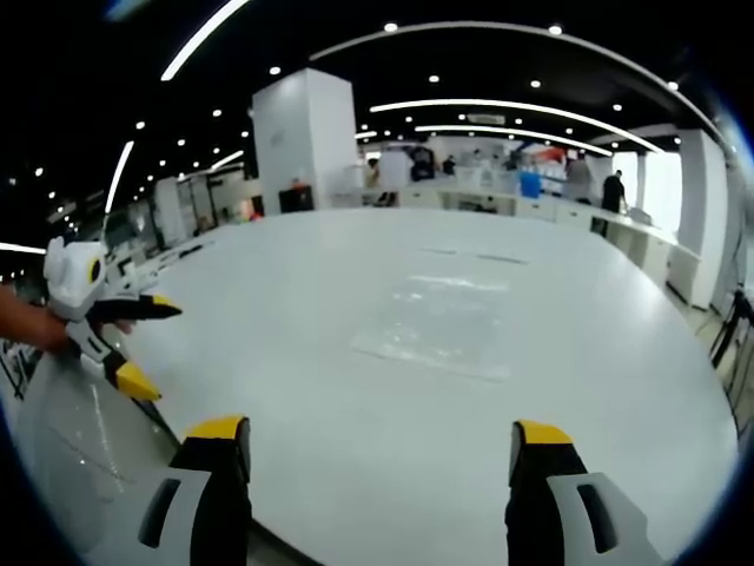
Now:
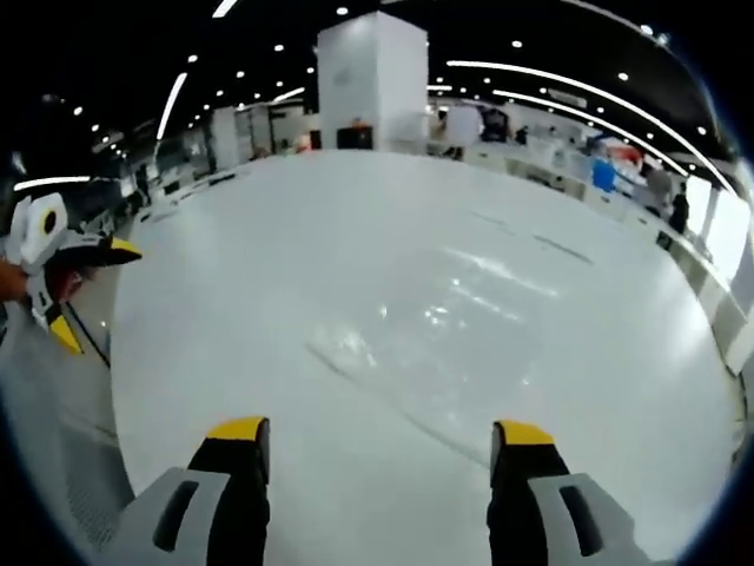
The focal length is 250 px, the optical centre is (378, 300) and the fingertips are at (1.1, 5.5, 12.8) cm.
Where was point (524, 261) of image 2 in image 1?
[474, 277]
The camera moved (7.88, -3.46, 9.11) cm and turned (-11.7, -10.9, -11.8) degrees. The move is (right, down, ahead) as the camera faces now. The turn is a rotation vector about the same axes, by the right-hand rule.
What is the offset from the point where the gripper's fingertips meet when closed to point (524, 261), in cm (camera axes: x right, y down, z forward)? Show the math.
Match in image 1: (474, 277)
Lens distortion: too large to triangulate
Estimated depth ≈ 28.6 cm
Right of the camera ≈ 19.3 cm
Down from the camera ≈ -5.2 cm
Offset = (right, down, depth) - fingertips = (19.3, -5.2, 28.6) - (1.1, 5.5, 12.8) = (18.2, -10.7, 15.8) cm
Between the fingers? no
